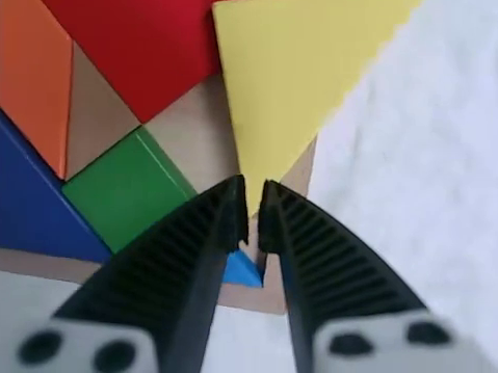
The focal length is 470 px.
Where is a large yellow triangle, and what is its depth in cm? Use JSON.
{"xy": [302, 73], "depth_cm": 14.9}
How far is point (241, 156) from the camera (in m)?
0.155
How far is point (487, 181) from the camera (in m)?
0.167
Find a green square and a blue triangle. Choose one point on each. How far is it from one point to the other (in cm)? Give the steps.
Green square: pixel (130, 187), depth ≈ 16.1 cm
Blue triangle: pixel (26, 197), depth ≈ 16.3 cm
Offset across the image ≈ 3.7 cm
Depth offset = 16.3 - 16.1 = 0.2 cm
Total distance = √(offset across the image² + depth offset²) = √(3.7² + 0.2²) = 3.7 cm
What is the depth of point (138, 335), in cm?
7.5
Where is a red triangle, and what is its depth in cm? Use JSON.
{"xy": [136, 20], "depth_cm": 15.3}
